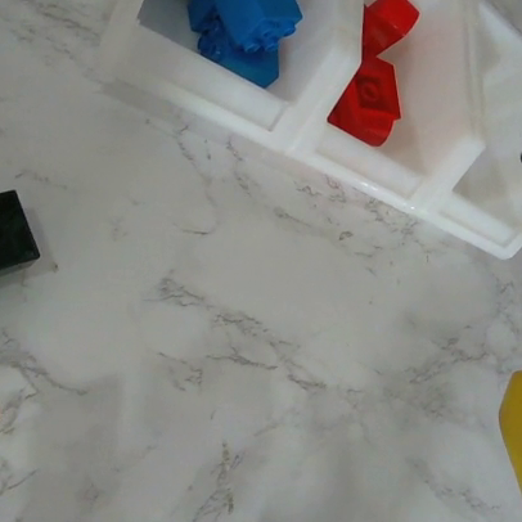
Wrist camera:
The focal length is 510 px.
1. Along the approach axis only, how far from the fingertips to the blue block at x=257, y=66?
9.6 in
